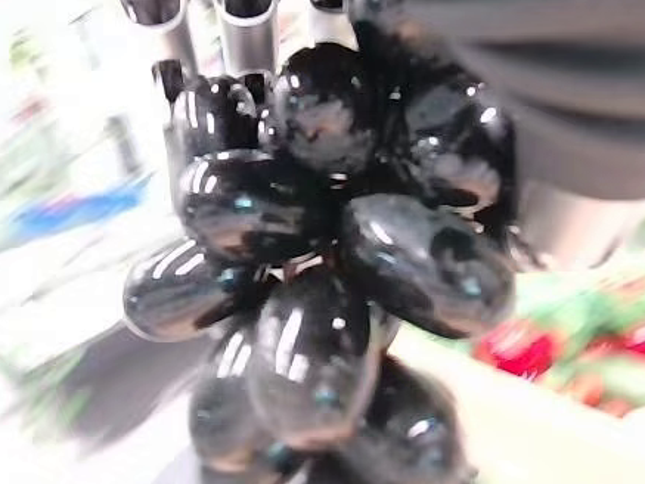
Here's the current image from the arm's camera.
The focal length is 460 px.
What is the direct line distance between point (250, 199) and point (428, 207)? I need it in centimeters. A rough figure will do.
3
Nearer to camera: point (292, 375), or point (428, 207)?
point (292, 375)
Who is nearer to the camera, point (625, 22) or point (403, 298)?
point (625, 22)
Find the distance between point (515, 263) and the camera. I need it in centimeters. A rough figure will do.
8
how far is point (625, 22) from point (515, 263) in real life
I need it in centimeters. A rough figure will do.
5
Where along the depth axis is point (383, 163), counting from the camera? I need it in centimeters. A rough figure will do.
9
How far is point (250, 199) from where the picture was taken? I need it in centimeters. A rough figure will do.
8
